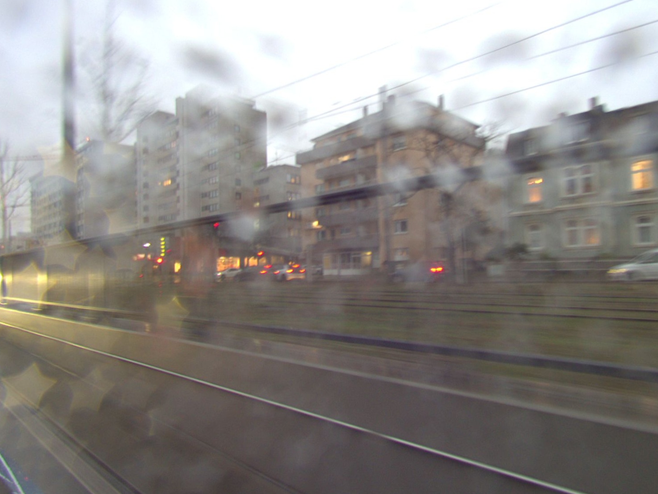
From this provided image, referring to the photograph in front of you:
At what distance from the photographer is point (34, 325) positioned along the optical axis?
6.88 meters

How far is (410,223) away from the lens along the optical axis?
141 feet

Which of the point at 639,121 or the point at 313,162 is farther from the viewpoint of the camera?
the point at 313,162

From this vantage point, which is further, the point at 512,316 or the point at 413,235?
the point at 413,235

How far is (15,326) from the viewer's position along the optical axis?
755 cm

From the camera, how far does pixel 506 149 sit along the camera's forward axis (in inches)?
75.6

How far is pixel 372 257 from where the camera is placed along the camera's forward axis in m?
48.5

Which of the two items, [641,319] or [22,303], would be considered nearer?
[641,319]

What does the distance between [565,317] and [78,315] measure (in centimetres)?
974

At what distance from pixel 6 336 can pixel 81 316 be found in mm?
1232

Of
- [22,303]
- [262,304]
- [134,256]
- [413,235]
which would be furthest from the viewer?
[134,256]

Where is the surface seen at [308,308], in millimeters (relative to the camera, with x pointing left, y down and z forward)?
(461, 1362, 10258)

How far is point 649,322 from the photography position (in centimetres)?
577

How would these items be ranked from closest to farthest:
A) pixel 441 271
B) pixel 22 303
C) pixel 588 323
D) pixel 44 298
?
pixel 588 323 < pixel 44 298 < pixel 22 303 < pixel 441 271

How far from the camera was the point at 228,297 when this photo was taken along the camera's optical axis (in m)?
16.1

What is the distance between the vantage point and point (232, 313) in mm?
9993

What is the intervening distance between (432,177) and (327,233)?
15.4m

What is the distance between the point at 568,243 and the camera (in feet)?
107

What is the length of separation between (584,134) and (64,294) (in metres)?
7.10

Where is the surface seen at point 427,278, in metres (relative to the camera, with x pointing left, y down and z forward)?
(-6.38, 1.95, 28.07)

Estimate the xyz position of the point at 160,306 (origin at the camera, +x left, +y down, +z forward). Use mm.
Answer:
(4624, 1589, 12624)

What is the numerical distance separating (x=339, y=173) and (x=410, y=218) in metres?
11.4

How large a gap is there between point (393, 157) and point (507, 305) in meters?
36.9
